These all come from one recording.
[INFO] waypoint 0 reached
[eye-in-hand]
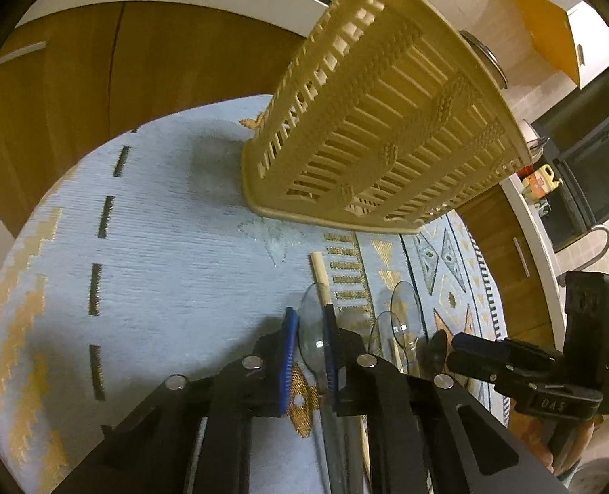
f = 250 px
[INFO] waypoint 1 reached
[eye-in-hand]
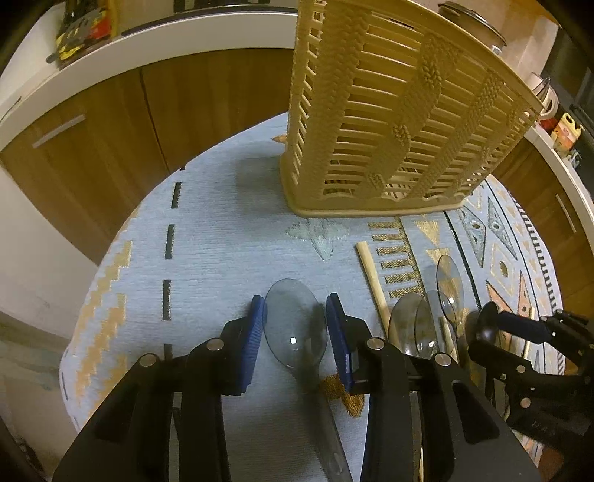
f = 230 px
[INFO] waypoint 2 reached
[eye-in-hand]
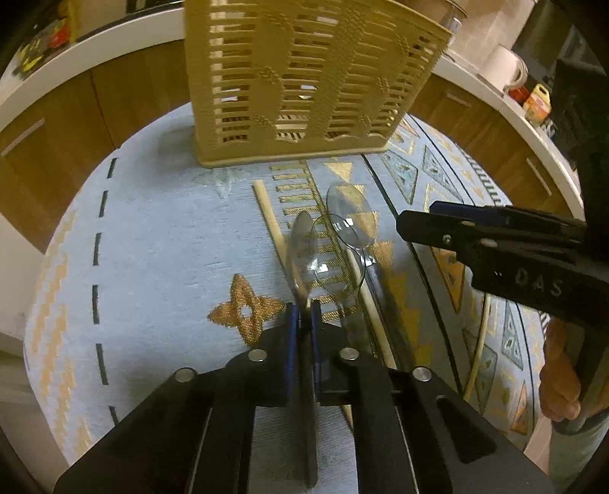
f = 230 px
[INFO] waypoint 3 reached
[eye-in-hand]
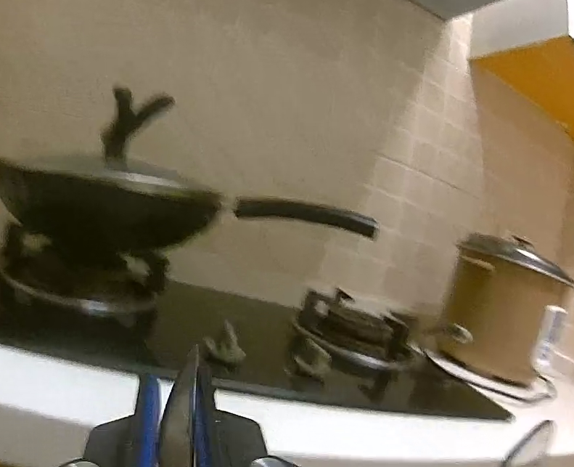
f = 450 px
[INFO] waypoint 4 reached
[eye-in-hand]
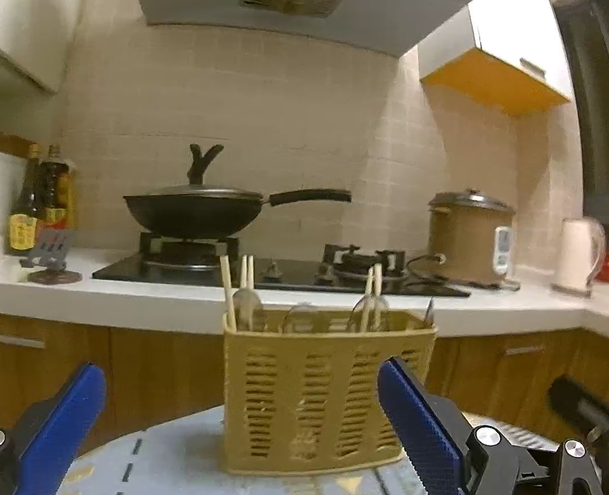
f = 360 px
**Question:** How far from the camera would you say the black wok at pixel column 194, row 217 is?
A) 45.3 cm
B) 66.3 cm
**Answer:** B)

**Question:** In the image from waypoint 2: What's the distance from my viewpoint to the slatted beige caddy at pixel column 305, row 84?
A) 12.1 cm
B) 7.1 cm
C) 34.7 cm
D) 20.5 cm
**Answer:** A)

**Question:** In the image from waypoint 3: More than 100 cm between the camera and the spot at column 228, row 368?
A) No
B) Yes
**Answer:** A)

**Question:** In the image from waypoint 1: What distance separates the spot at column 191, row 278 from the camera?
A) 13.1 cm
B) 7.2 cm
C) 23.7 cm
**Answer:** A)

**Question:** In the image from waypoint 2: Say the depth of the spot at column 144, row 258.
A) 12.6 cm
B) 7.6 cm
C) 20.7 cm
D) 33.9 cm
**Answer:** A)

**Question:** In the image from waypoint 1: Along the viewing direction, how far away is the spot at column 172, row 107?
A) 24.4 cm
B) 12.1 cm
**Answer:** A)

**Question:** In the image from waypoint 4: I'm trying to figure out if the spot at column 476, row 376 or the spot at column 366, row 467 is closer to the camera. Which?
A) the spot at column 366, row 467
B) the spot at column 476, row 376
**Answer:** A)

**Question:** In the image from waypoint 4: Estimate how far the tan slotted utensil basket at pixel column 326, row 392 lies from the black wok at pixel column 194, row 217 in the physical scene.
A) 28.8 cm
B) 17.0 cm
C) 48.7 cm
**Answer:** C)

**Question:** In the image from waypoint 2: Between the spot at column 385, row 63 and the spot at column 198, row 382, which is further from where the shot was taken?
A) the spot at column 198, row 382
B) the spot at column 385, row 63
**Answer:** B)

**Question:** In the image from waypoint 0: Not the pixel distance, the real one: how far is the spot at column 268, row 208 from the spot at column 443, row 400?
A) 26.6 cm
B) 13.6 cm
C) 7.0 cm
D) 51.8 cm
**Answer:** B)

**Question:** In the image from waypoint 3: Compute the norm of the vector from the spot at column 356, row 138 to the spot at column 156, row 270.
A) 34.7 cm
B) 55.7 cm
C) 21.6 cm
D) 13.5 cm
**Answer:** B)

